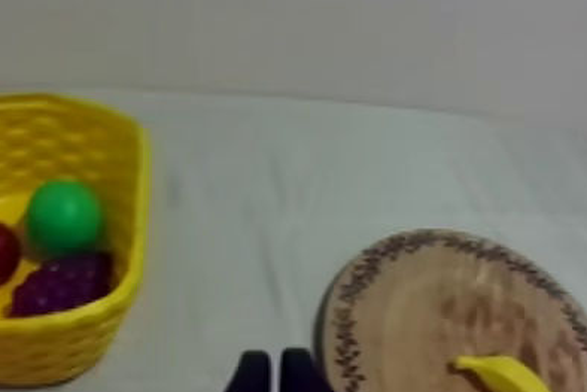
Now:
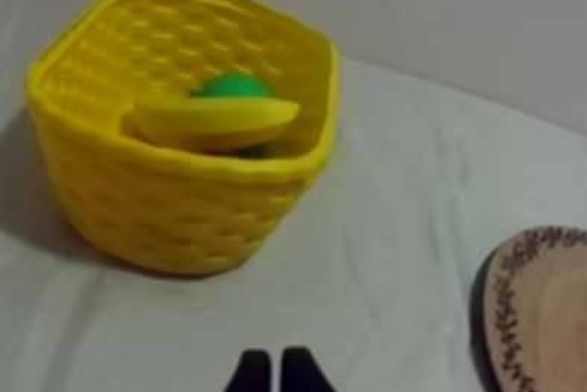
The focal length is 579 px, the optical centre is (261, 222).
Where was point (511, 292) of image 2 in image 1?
[352, 322]
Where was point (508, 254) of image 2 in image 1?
[347, 282]
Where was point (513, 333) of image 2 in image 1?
[354, 364]
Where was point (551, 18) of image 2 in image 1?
[374, 10]
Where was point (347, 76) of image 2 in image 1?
[178, 113]
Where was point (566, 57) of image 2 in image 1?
[397, 42]
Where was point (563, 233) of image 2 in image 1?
[406, 240]
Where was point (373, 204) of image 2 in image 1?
[211, 260]
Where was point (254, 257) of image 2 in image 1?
[110, 347]
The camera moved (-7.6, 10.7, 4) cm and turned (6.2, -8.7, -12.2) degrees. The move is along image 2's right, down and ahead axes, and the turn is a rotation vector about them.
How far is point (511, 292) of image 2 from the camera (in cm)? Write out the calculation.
Same point in image 1: (352, 322)
Lens distortion: too large to triangulate
Depth ≈ 43.5 cm
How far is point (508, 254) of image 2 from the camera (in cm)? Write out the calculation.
Same point in image 1: (347, 282)
Lens distortion: too large to triangulate
Depth ≈ 46.6 cm
